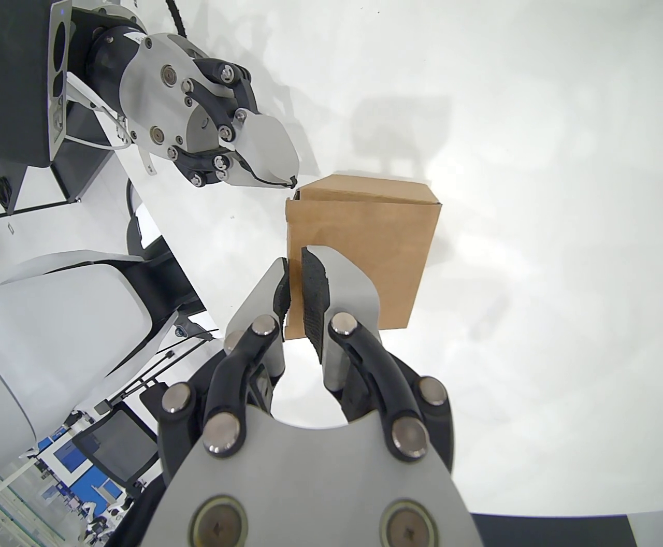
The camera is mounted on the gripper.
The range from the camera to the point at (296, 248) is 124 millimeters.
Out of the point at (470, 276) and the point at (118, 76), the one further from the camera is the point at (470, 276).
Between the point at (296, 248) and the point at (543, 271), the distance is 199 millimeters.
